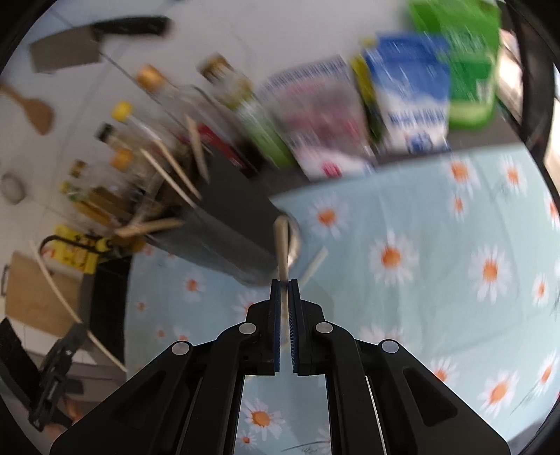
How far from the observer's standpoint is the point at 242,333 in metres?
0.073

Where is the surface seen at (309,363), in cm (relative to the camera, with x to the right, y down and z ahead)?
(1.0, 4.5, 6.4)

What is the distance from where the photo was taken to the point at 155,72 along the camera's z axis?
17.8 centimetres

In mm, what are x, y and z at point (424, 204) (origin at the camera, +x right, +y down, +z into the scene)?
(178, -35, 221)

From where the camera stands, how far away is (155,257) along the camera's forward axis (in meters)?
0.415

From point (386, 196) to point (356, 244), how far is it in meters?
0.075

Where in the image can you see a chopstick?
(281, 241)

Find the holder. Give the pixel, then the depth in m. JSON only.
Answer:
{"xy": [224, 228], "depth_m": 0.170}

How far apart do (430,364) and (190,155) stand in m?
0.332

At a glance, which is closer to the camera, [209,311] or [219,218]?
[219,218]

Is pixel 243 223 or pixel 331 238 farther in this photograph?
pixel 331 238

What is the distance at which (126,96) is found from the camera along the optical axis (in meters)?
0.225

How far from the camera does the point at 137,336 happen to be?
14.18 inches

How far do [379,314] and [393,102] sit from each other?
245mm

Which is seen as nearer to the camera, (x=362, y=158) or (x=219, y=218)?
(x=219, y=218)

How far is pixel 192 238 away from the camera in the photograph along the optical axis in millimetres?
156

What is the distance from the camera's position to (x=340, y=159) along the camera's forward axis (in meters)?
0.259

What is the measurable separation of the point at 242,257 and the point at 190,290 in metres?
0.188

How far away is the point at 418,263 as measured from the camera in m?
0.204
